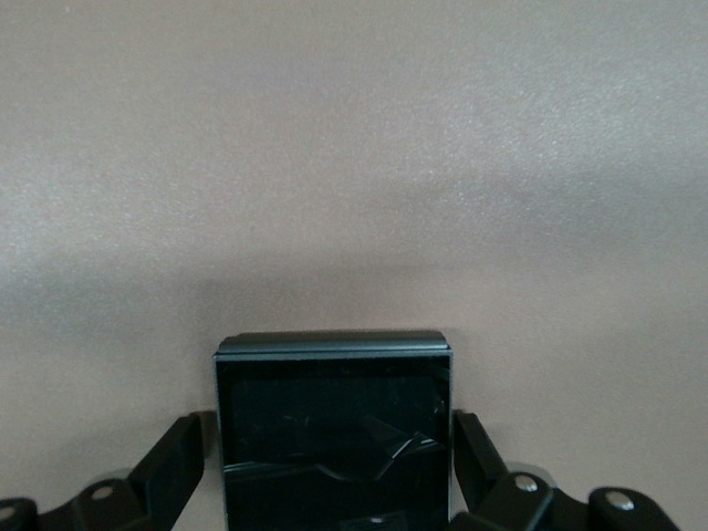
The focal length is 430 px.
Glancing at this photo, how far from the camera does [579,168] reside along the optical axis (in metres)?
0.137

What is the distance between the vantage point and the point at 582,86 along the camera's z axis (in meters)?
0.134

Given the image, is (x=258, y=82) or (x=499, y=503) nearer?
(x=499, y=503)

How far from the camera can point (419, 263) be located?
141mm

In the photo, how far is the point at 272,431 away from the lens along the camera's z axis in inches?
5.16

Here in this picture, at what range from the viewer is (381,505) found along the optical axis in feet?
0.439

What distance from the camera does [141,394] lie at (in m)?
0.146

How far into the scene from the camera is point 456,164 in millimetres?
137

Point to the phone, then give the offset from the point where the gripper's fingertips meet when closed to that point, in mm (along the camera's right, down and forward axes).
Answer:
[335, 426], offset (4, -11, -33)

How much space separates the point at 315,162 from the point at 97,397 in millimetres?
109

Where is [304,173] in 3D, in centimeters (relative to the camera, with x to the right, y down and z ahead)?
(-1.7, -3.0, 13.7)

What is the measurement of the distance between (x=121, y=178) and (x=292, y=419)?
0.094 m

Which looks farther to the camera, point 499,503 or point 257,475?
point 257,475

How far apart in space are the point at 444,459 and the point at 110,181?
0.139 m

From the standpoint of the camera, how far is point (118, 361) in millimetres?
144

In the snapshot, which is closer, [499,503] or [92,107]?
[499,503]

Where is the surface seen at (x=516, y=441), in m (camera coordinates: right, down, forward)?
(0.055, 0.061, 0.148)

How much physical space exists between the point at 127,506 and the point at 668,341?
0.553 ft
